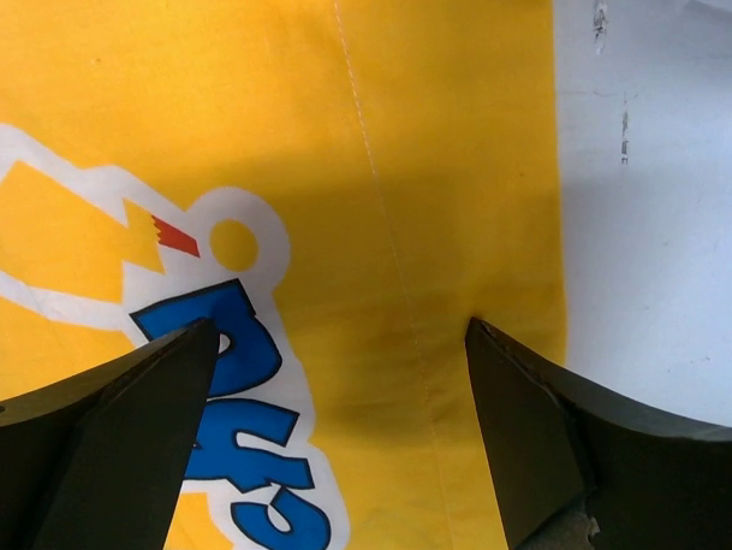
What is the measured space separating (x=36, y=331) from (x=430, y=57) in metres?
0.156

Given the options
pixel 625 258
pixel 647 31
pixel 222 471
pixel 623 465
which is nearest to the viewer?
pixel 623 465

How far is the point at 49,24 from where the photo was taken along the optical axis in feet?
0.376

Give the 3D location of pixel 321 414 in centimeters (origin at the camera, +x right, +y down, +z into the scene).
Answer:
(-1.6, 5.1, 17.2)

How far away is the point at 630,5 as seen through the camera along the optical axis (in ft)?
0.352

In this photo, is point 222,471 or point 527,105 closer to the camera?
point 527,105

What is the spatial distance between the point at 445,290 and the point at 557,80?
64mm

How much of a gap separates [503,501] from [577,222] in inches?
3.03

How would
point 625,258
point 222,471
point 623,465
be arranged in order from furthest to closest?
1. point 222,471
2. point 625,258
3. point 623,465

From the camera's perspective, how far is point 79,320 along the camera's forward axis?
0.519 ft

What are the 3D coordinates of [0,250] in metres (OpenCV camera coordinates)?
(-0.116, -0.008, 0.146)

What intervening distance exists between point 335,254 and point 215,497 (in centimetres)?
13.0

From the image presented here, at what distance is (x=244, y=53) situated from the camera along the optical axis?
11.6cm

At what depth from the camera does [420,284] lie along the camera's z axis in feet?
0.473

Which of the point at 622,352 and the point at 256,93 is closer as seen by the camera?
the point at 256,93

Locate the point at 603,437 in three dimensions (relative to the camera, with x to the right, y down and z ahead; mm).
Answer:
(34, 23, 68)

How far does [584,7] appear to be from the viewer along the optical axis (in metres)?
0.108

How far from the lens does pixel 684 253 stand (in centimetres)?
13.5

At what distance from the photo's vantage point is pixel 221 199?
0.441ft

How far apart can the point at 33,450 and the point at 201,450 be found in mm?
129

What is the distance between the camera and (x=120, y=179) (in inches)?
5.24

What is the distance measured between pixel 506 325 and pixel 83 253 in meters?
0.135

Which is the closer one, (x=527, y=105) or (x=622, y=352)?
(x=527, y=105)
